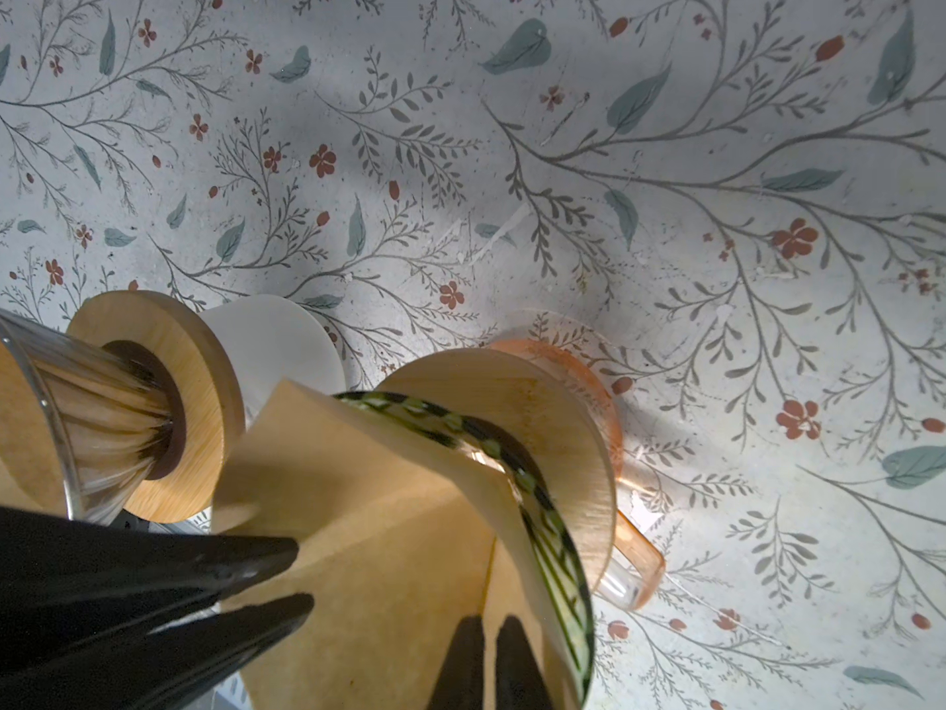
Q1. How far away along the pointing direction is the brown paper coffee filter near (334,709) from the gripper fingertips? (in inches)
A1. 0.3 inches

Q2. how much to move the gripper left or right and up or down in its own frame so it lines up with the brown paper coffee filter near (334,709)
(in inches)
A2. left by 1.6 inches, then down by 1.4 inches

